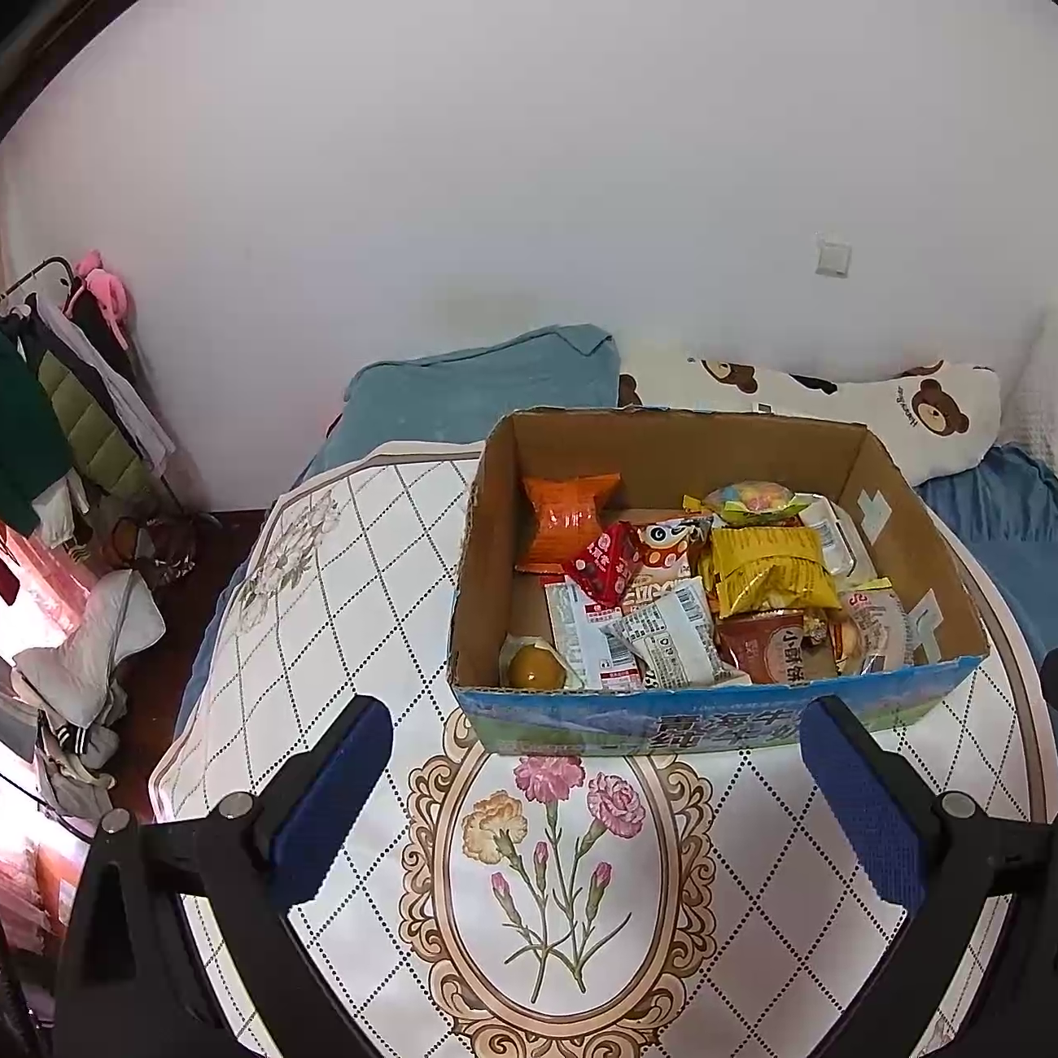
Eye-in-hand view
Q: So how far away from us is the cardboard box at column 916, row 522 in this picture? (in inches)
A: It's 12.3 in away.
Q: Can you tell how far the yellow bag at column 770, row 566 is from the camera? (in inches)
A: About 12.0 in from the camera.
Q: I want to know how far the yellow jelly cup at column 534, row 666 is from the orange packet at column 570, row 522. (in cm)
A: Best guess: 12.1 cm.
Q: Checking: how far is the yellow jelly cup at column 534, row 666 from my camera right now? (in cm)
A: Somewhere near 30.3 cm.
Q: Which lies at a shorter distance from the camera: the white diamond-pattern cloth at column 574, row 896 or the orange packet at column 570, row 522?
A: Pretty sure it's the white diamond-pattern cloth.
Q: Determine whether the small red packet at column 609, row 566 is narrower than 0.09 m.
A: Yes
